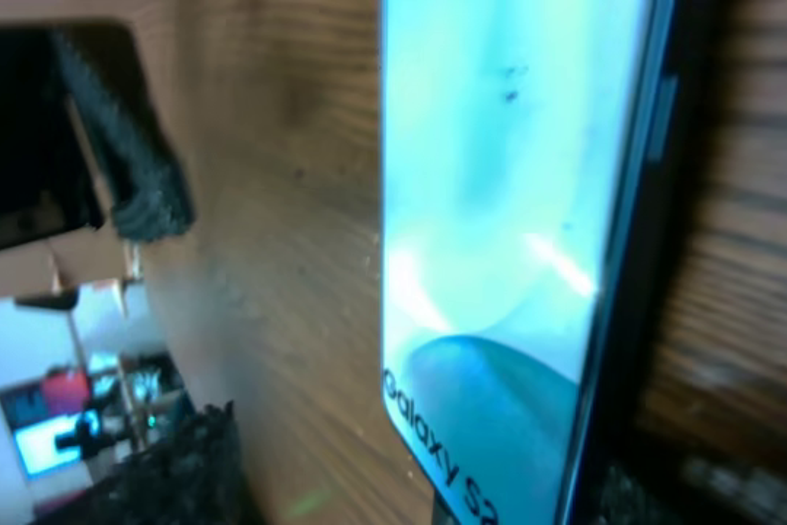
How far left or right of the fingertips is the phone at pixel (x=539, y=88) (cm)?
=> 2.1 cm to the right
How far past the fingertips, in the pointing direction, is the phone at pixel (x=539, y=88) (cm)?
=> ~0.7 cm
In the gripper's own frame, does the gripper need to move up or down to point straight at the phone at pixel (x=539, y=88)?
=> up
